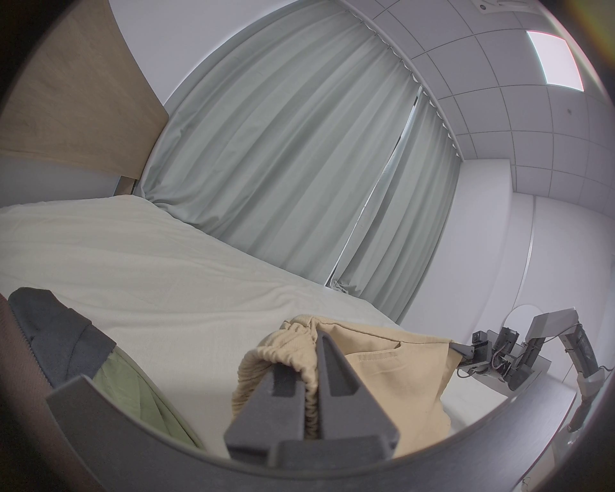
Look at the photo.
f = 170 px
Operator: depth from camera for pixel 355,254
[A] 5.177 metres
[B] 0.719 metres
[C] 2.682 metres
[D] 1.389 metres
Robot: [D] 1.389 metres
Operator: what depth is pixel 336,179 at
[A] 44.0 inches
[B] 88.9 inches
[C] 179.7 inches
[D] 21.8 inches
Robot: [A] 44.0 inches
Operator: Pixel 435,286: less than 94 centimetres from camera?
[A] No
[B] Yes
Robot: [A] No
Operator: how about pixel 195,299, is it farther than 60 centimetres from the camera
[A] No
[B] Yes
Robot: [A] No
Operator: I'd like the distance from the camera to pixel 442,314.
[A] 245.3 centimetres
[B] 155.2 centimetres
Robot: [B] 155.2 centimetres
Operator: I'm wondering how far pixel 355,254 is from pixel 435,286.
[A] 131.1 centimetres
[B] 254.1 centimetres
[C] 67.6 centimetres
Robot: [A] 131.1 centimetres
